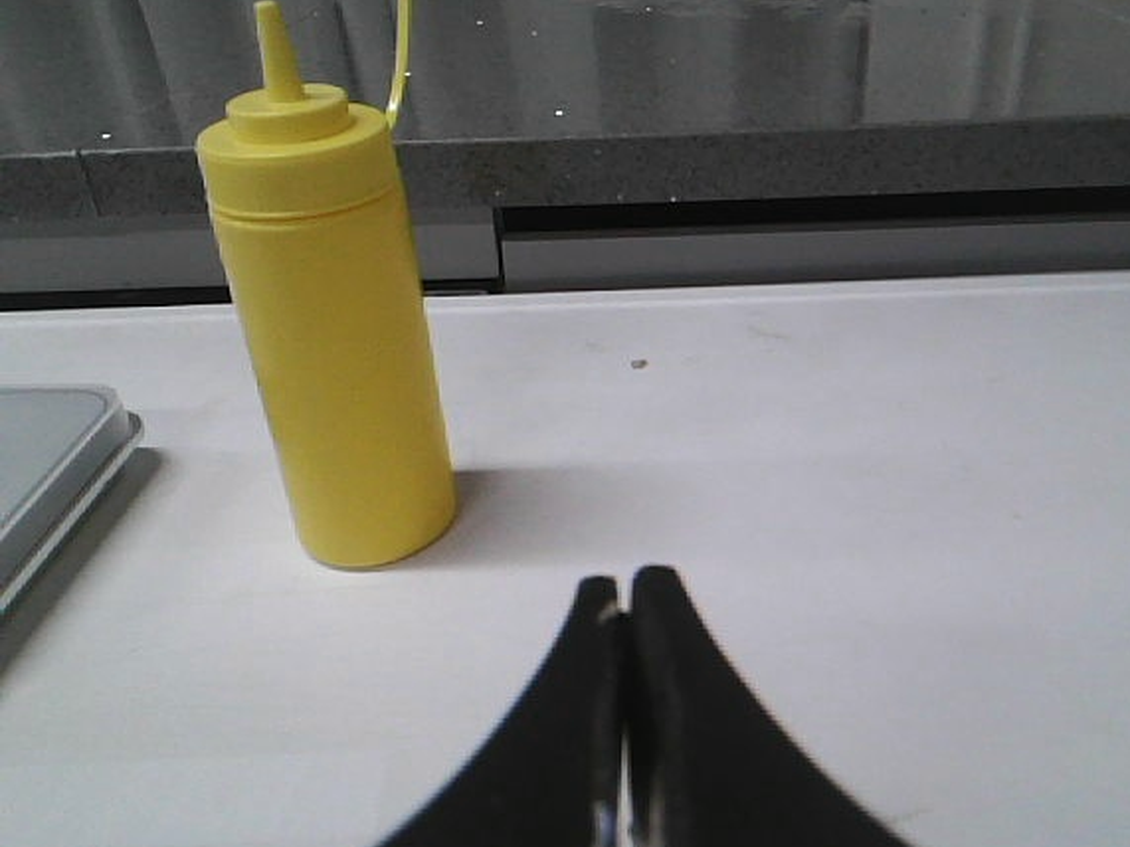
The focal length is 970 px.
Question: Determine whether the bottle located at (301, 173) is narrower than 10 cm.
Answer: Yes.

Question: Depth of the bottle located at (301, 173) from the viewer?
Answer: 29.8 cm or so.

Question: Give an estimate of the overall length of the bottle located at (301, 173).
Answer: Somewhere around 19.9 cm.

